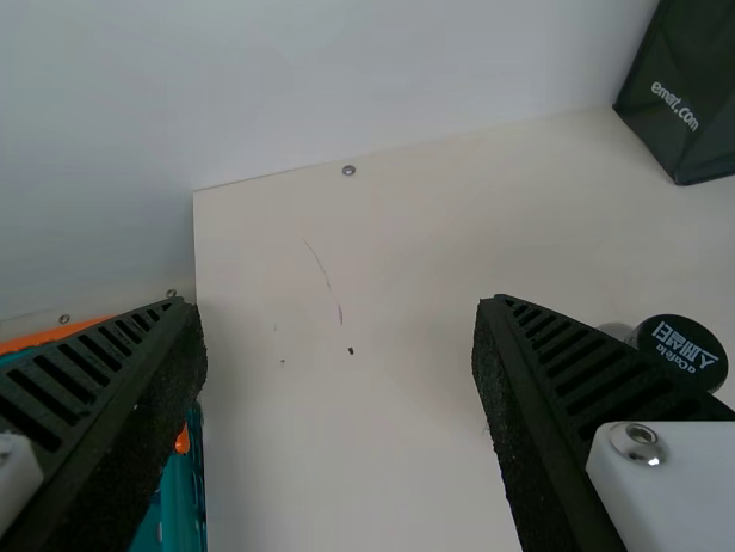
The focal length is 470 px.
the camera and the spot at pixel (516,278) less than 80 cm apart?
yes
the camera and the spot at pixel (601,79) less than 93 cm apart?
yes
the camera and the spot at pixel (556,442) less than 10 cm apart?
yes
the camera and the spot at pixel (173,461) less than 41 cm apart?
yes
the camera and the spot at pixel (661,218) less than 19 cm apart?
no
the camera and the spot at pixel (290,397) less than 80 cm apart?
yes
